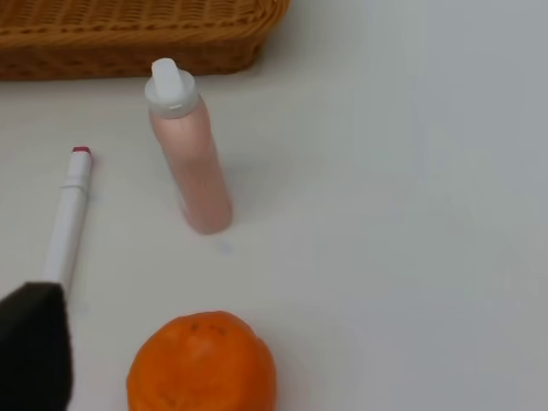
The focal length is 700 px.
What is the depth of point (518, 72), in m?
0.531
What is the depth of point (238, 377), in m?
0.334
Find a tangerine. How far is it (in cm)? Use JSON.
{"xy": [203, 364], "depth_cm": 33.8}
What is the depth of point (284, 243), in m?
0.442
